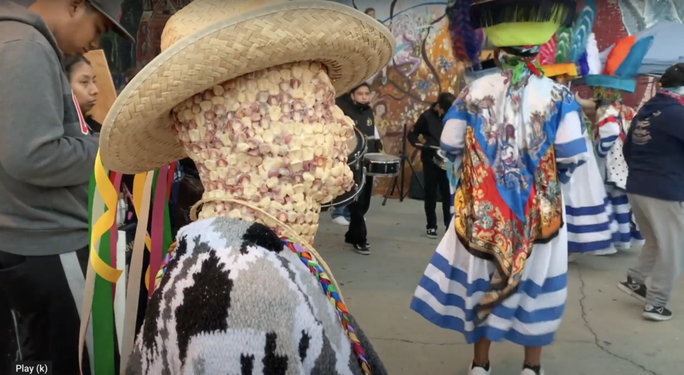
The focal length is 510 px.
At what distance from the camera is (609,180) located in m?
4.74

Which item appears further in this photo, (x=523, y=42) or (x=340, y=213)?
(x=340, y=213)

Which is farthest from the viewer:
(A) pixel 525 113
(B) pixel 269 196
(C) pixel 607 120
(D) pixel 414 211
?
(D) pixel 414 211

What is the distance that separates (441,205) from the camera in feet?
24.9

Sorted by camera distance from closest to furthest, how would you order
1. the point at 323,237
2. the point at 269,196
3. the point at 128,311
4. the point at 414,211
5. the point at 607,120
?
1. the point at 269,196
2. the point at 128,311
3. the point at 607,120
4. the point at 323,237
5. the point at 414,211

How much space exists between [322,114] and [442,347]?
259 cm

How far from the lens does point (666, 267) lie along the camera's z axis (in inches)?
138

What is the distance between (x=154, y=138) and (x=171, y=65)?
0.30 metres

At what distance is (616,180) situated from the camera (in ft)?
15.4

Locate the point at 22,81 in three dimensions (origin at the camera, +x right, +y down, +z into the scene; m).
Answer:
(-0.87, -0.29, 1.39)

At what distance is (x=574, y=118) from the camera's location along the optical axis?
2.46 m

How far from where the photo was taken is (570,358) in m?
3.07

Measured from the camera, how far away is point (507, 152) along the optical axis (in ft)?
8.11

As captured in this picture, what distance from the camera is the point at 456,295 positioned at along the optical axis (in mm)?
2631

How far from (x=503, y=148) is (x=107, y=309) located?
1.86 m

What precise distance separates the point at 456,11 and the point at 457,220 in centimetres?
129

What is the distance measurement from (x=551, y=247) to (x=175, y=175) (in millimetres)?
1871

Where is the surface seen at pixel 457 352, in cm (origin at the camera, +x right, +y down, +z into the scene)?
(71, 102, 316)

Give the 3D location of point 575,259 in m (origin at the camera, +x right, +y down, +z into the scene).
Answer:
(2.25, 0.69, 4.91)

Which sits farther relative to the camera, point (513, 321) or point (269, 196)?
point (513, 321)

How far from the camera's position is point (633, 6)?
299 inches

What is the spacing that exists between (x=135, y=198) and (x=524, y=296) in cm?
186

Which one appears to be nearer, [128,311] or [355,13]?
[355,13]
